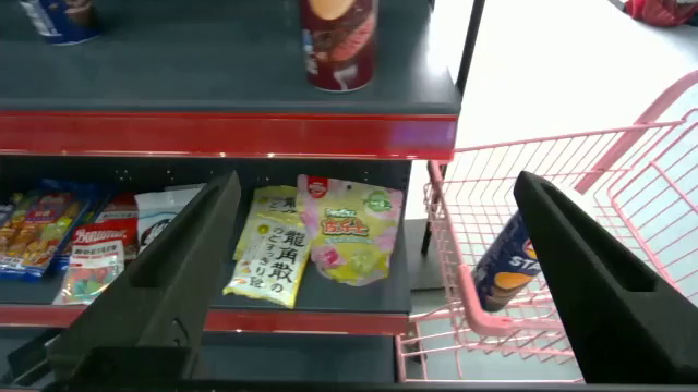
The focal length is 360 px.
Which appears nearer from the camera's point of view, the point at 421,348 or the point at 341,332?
the point at 341,332

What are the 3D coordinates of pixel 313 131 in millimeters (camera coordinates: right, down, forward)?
(-28, -59, 320)

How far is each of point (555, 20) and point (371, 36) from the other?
291.5cm

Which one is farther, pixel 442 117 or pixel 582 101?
pixel 582 101

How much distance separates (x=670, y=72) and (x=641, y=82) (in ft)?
0.789

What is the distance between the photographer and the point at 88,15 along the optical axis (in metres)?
0.411

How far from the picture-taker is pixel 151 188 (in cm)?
82.1

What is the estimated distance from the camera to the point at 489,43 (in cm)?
233.1

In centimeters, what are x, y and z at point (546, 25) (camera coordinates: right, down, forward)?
(140.6, -120.1, 246.8)

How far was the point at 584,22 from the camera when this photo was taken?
2514 mm

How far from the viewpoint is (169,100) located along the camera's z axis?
324mm

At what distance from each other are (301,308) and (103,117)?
43.5cm

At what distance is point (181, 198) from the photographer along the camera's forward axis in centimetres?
73.1

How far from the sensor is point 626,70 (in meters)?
2.120

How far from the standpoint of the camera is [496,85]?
6.655 feet

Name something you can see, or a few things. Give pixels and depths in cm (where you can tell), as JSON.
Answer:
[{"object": "pink wire cart", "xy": [611, 173]}, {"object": "dark blue chip can", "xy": [504, 270], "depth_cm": 45.5}]

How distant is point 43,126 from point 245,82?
0.184m

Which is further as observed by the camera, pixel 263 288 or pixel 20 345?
pixel 20 345
